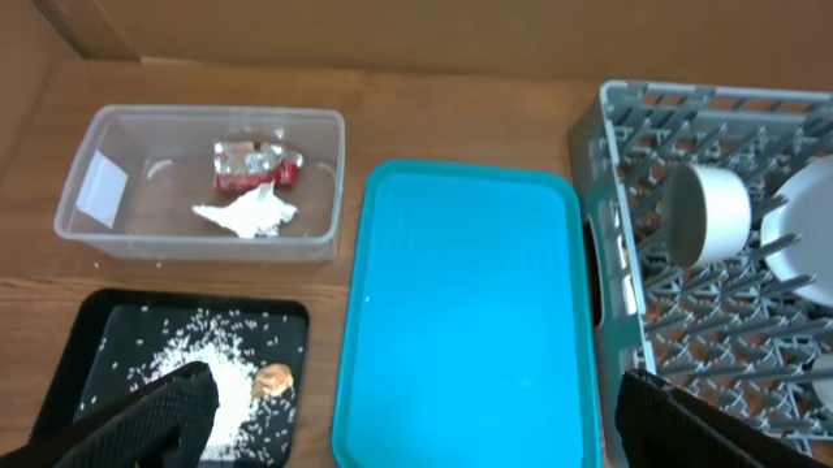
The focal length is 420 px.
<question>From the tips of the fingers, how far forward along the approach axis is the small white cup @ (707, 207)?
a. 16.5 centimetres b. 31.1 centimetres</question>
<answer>b</answer>
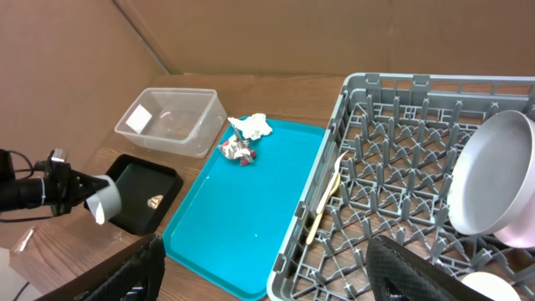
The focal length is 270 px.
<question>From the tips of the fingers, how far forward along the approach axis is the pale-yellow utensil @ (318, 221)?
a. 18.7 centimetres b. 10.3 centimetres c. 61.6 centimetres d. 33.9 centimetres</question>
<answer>d</answer>
